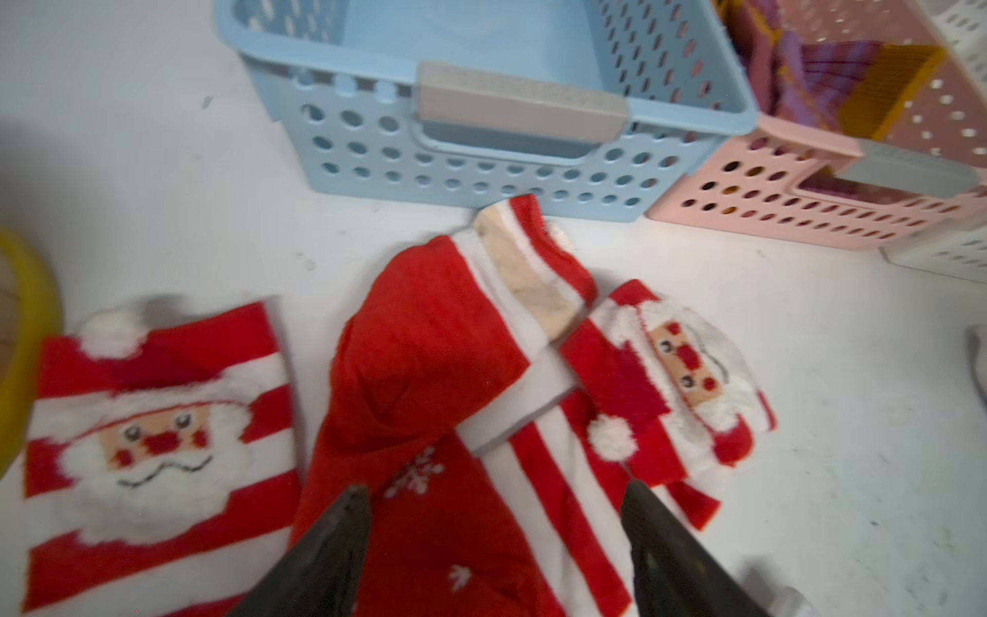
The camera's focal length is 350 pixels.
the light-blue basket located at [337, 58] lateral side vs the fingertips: left
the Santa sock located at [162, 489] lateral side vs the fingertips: left
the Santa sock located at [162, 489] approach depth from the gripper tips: 1.9 centimetres
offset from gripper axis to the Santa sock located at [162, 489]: 11.7 centimetres left; 2.4 centimetres down
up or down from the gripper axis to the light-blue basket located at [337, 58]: up
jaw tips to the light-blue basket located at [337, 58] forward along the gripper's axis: 7.2 centimetres
